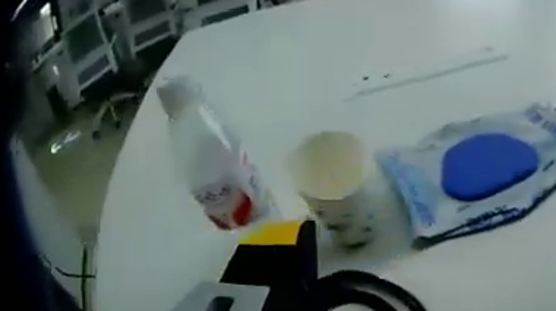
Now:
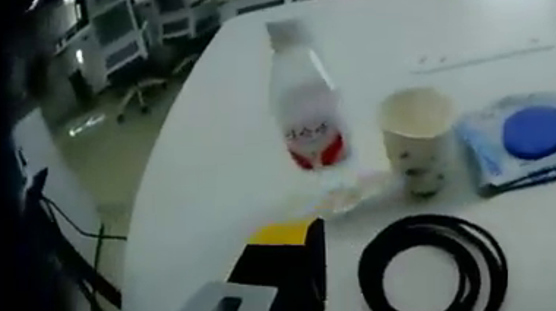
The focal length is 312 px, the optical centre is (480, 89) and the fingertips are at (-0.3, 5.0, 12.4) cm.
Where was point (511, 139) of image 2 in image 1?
[450, 178]
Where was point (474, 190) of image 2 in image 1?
[407, 241]
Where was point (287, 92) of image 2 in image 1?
[186, 156]
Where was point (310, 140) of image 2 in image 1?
[218, 204]
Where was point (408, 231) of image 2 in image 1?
[335, 289]
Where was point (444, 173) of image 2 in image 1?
[370, 225]
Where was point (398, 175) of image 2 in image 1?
[323, 227]
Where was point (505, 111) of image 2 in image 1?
[447, 141]
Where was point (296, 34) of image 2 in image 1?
[185, 95]
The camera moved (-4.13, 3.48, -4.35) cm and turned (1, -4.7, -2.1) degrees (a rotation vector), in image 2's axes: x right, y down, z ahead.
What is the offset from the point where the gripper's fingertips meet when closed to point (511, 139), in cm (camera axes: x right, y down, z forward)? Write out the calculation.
In image 1: (450, 178)
Lens distortion: small
Corrected for the turn = (450, 178) rotated by (-1, 4.7, 2.1) degrees = (472, 183)
Disparity in y = 183 - 139 = 44 px
Pixels from centre = 183 - 89 = 94 px
Depth = (focal length * move down - pixels from centre * move ahead) / disparity = (312 * 3.48 - 94 * (-4.35)) / 44 = (1085.76 - (-408.9)) / 44 = 1494.66 / 44 = 34.0 cm
Right of the camera = (x - centre x) * depth / focal length = (511 - 480) * 34.0 / 312 = 3.4 cm
Down from the camera = (y - centre y) * depth / focal length = (139 - 89) * 34.0 / 312 = 5.4 cm
From the fingertips = (right, down, depth) - fingertips = (3.4, 5.4, 34.0) - (-0.3, 5.0, 12.4) = (3.7, 0.4, 21.6) cm
Between the fingers? no
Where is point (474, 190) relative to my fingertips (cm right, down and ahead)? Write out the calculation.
In image 1: (407, 241)
Lens distortion: too large to triangulate
Depth ≈ 28.6 cm
Right of the camera ≈ -0.6 cm
Down from the camera ≈ 9.6 cm
From the fingertips = (right, down, depth) - fingertips = (-0.6, 9.6, 28.6) - (-0.3, 5.0, 12.4) = (-0.3, 4.6, 16.2) cm
Between the fingers? no
